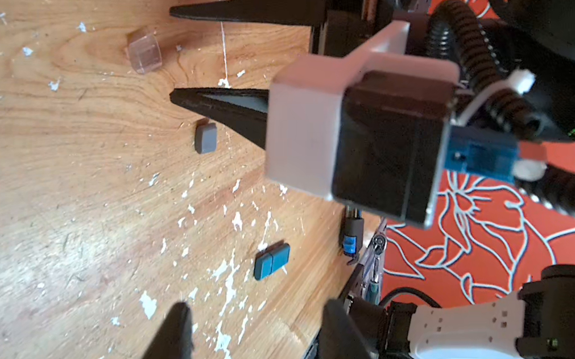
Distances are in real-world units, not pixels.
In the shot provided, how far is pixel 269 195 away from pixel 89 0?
229mm

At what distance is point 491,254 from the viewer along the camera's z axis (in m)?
0.838

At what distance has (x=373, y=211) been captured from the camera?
0.116m

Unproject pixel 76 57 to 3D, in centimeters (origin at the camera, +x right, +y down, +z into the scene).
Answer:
(-9.5, -5.1, 15.8)

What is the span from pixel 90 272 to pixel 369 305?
520mm

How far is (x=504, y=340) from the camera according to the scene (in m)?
0.448

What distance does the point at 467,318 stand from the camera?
1.662 feet

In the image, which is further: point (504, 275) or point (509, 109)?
point (504, 275)

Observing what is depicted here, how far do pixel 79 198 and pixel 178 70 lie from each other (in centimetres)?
8.5

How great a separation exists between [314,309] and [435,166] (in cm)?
45.8

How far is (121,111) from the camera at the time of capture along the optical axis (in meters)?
0.188

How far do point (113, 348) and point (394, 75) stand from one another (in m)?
0.203

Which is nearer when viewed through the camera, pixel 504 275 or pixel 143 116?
pixel 143 116

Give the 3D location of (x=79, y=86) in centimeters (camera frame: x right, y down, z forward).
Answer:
(-9.5, -4.0, 16.2)

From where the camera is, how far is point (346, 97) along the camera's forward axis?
0.104m

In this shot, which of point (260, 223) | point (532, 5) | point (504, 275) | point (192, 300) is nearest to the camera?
point (532, 5)

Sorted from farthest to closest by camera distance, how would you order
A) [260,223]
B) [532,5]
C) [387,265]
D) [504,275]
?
1. [387,265]
2. [504,275]
3. [260,223]
4. [532,5]

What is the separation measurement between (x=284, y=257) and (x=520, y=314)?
9.77 inches

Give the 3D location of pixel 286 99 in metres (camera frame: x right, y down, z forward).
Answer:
(0.000, -0.022, 0.108)

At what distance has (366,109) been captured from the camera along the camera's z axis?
103mm

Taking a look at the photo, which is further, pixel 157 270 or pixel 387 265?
pixel 387 265

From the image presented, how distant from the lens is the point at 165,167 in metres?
0.227

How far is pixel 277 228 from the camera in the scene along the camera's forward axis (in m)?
0.384
